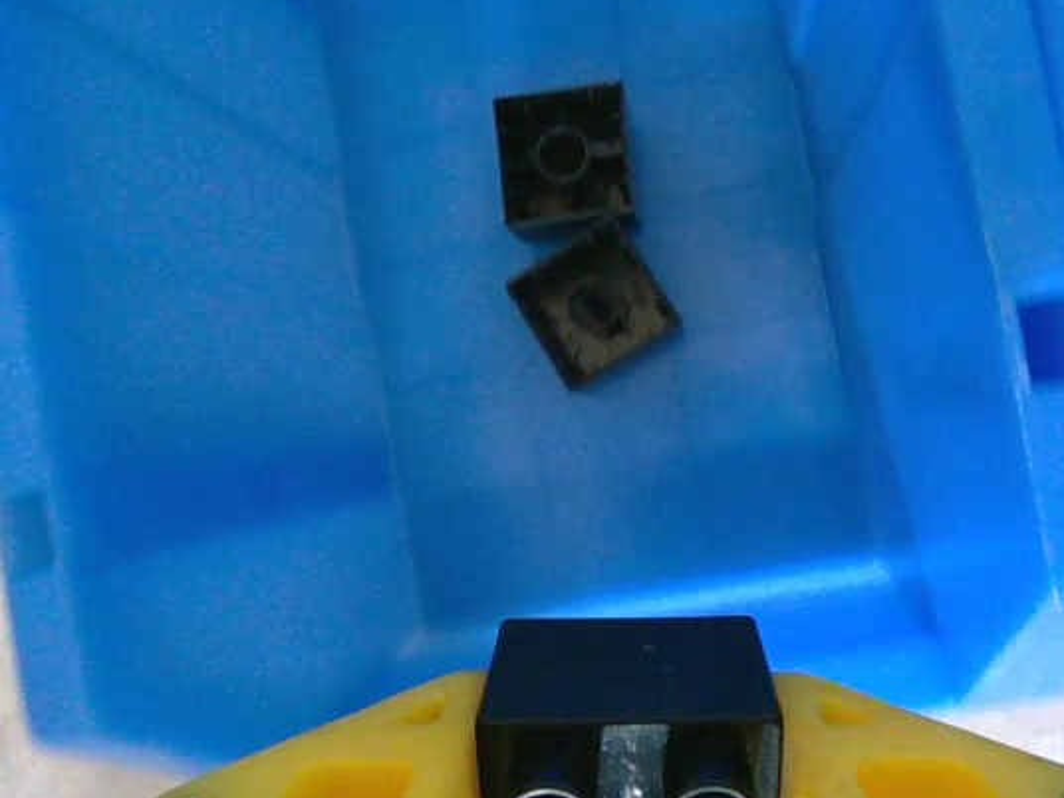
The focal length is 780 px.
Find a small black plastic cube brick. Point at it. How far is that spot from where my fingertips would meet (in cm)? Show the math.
Where the fingertips would meet: pixel (630, 720), depth ≈ 9.3 cm
Small black plastic cube brick: pixel (562, 139), depth ≈ 18.8 cm
Ahead = object depth − fingertip depth = 18.8 − 9.3 = 9.5 cm
Right of the fingertips ≈ -1.6 cm
Down from the fingertips ≈ -10.4 cm
Straight-line distance = √(ahead² + right² + down²) = √(9.5² + (-1.6)² + (-10.4)²) = 14.2 cm
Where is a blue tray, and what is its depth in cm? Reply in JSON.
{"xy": [298, 453], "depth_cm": 17.5}
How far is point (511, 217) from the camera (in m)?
0.189
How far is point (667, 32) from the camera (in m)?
0.206
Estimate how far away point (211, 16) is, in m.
0.174
